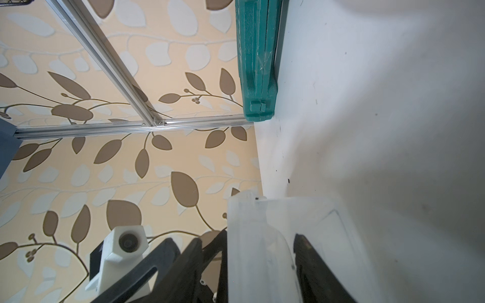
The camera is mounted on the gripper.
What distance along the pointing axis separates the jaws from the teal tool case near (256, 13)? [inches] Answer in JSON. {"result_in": 6.7}
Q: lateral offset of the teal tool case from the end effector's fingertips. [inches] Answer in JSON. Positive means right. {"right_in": 0.4}
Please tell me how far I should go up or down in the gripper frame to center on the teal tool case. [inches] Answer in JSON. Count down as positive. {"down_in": -5.1}
